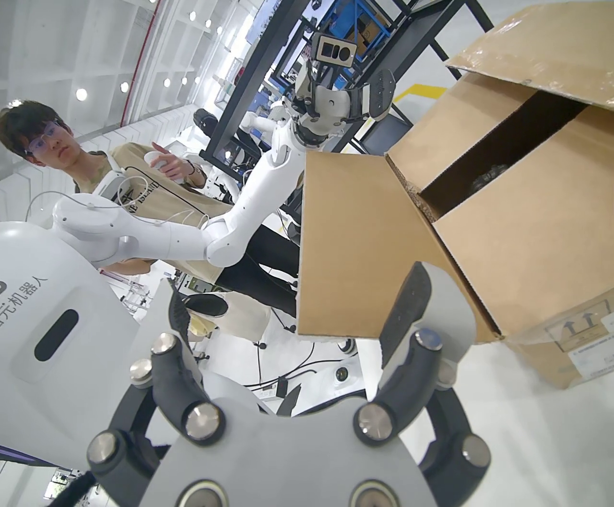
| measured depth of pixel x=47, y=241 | 301 millimetres. |
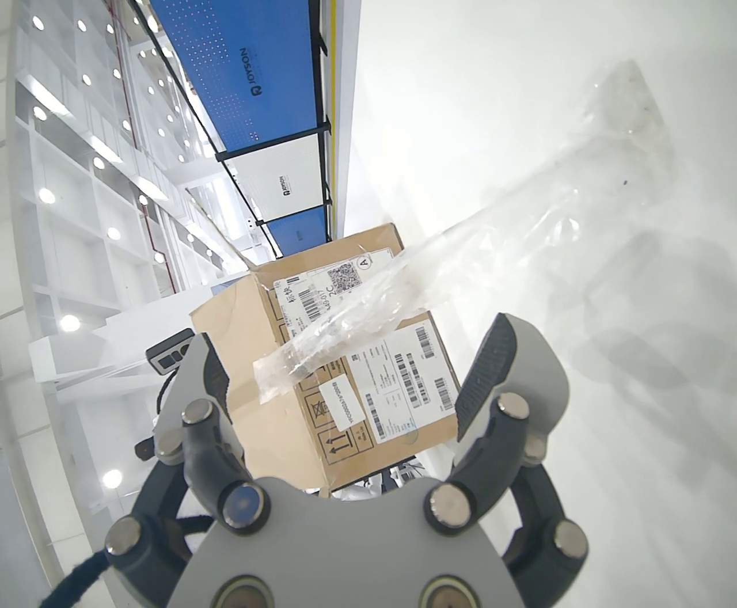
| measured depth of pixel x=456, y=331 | 268 millimetres. |
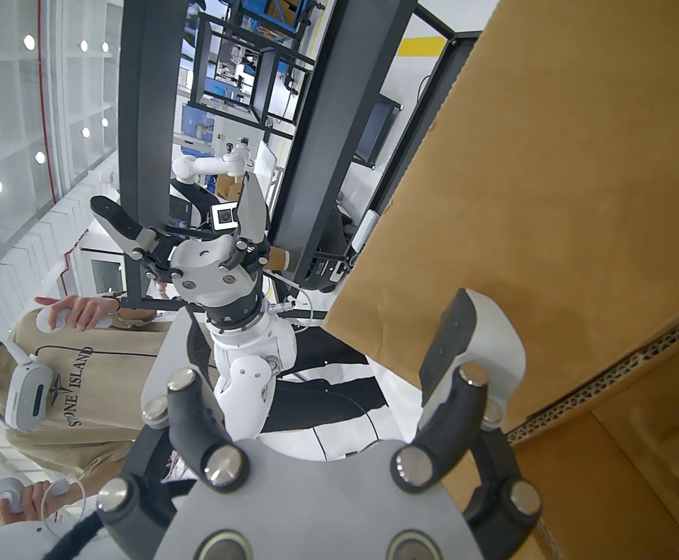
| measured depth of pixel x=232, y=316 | 271 millimetres. |
